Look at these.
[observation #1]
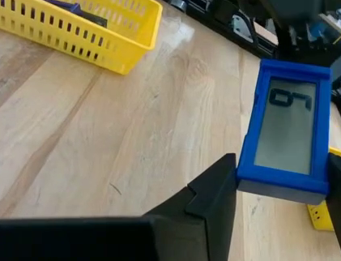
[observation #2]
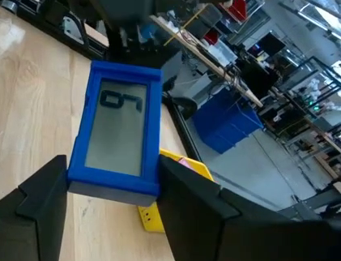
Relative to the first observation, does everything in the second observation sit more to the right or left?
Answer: left
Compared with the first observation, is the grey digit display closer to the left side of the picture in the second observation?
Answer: yes
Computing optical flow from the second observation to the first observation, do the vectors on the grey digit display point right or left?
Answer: right
